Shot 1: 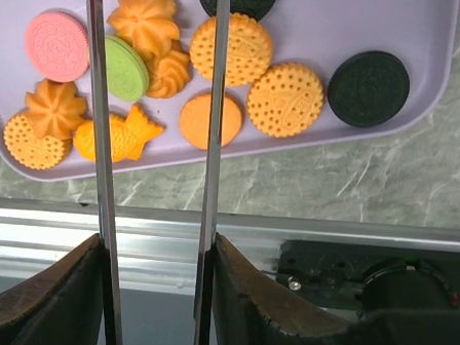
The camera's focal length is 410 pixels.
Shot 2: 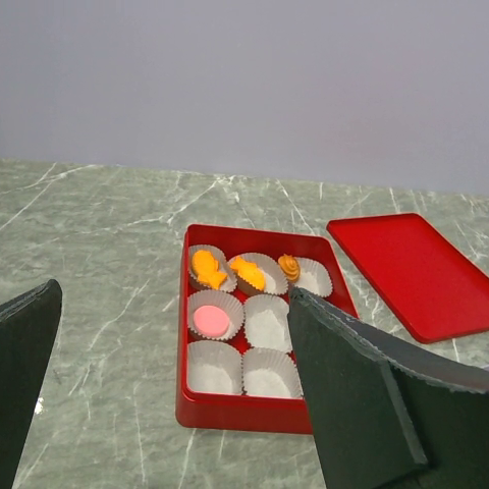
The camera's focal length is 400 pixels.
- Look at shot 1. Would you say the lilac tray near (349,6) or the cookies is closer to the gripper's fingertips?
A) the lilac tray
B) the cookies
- B) the cookies
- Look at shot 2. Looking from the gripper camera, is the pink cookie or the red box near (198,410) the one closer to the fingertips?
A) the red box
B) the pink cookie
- A) the red box
